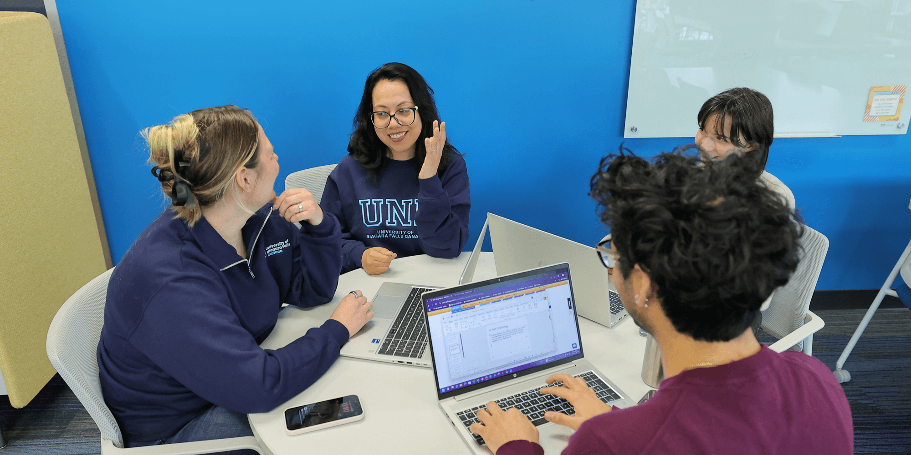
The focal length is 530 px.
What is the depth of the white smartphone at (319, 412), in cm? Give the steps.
Edges: (285, 423), (360, 405)
True span parallel to the image plane: about 16.5 cm
Apparent span = sqrt((360 - 285)^2 + (423 - 405)^2) = 77 px
Depth = focal length * true span / apparent span = 530 * 16.5 / 77 = 113.6 cm
